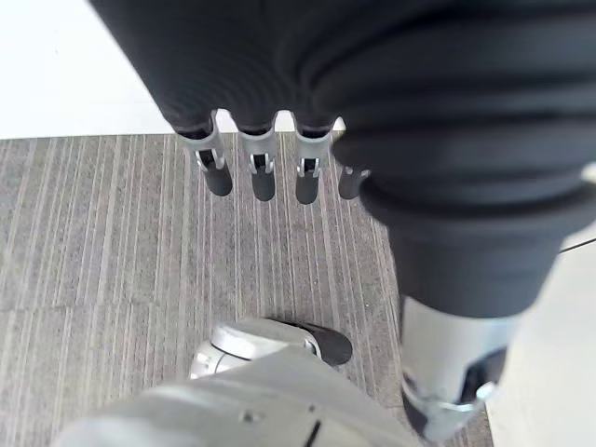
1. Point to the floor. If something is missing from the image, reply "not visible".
<94, 234>
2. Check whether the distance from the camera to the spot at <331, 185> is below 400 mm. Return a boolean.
false
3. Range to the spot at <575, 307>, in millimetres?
356
